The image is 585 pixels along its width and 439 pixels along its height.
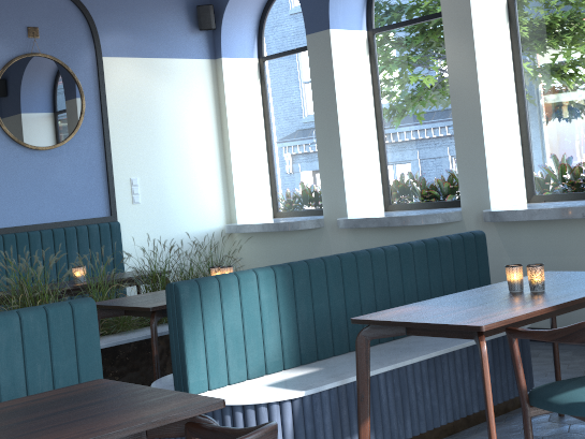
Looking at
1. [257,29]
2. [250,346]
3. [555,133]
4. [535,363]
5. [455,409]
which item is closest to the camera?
[250,346]

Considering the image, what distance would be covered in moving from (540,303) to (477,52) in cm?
375

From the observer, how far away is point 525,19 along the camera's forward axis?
740 centimetres

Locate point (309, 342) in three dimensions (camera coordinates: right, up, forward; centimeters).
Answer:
(9, -60, 473)

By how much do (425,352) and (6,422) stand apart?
8.01ft

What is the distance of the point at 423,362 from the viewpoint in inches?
183

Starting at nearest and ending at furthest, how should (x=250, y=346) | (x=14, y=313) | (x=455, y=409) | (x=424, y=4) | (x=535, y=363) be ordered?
(x=14, y=313) → (x=250, y=346) → (x=455, y=409) → (x=535, y=363) → (x=424, y=4)

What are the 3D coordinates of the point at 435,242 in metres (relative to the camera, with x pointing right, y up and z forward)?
(0.81, -0.13, 5.38)

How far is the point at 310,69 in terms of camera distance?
862 cm

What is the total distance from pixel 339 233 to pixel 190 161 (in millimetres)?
1833

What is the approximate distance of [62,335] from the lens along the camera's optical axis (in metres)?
3.88

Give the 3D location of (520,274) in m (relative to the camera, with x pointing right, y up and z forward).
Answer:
(1.02, -0.25, 4.24)

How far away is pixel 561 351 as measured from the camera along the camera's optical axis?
21.6 feet

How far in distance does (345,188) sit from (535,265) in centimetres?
434

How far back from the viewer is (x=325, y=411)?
13.9 feet

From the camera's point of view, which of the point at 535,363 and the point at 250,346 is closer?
the point at 250,346

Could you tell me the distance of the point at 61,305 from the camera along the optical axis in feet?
12.8

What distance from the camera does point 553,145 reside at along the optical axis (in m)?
7.33

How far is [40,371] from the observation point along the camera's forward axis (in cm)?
382

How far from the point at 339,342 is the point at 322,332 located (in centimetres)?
13

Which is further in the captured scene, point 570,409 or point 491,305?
point 491,305

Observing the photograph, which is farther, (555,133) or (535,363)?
(555,133)

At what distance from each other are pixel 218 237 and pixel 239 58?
185 cm
